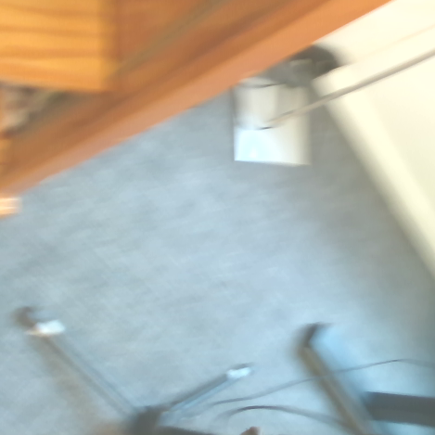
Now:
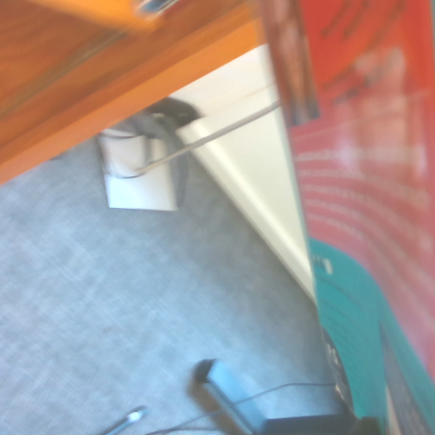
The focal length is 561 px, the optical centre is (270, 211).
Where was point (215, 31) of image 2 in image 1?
out of view
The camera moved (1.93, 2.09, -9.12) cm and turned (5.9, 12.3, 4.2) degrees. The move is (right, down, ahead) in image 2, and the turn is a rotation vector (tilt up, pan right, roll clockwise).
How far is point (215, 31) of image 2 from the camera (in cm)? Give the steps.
Match in image 1: out of view, so can't triangulate
Depth ~ 45.6 cm
